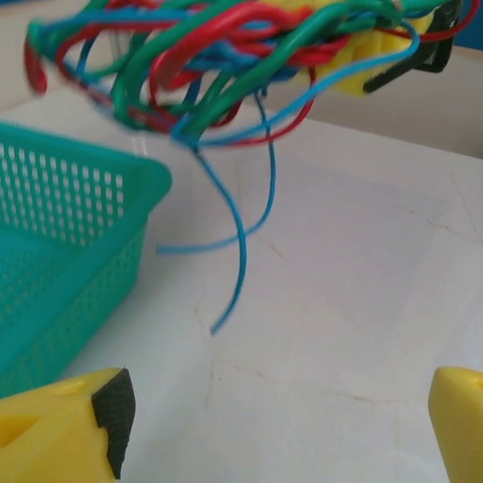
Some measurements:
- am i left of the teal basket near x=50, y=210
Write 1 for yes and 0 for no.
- 0
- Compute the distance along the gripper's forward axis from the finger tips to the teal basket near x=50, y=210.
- 10.0 in.
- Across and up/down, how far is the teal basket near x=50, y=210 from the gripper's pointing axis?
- Left: 7.9 in, down: 2.1 in.
